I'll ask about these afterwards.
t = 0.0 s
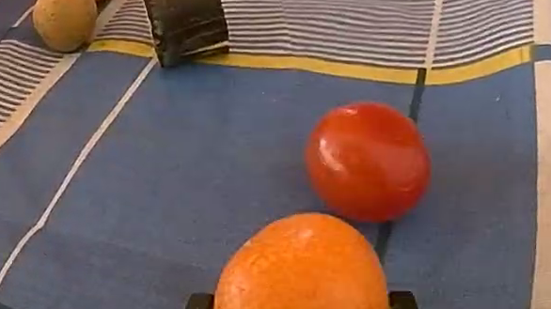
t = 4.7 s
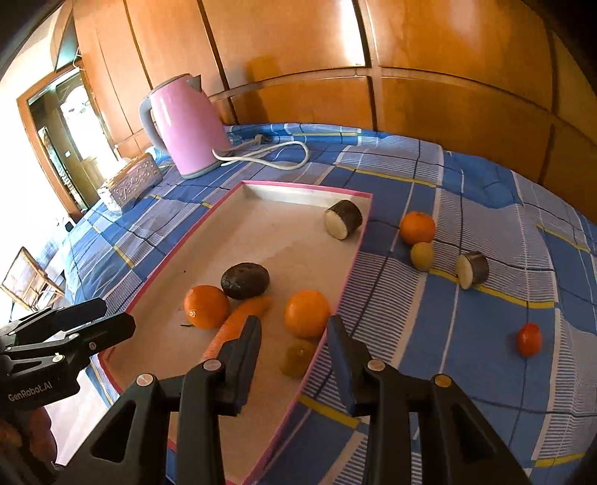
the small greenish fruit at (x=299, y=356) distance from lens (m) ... 0.143
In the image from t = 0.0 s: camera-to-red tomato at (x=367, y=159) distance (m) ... 0.130
